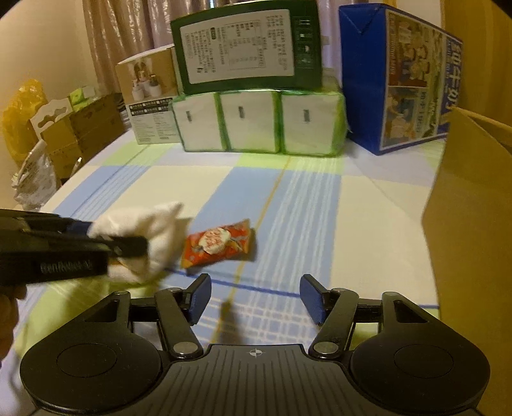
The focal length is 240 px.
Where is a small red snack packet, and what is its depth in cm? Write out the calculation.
Pixel: (214, 244)
Opposite edges: (183, 253), (251, 235)
Apparent span = √((251 − 183)² + (253 − 235)²) = 70 px
Actual span ≈ 6.3 cm
Distance = focal length × actual span ÷ apparent span = 240 × 6.3 ÷ 70 = 21.6 cm
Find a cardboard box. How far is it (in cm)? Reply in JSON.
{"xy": [400, 64], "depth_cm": 22.9}
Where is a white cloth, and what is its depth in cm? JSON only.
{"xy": [155, 223], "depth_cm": 18.9}
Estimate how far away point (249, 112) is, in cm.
30.6
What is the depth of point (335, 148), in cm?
31.0
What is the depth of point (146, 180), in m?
0.329
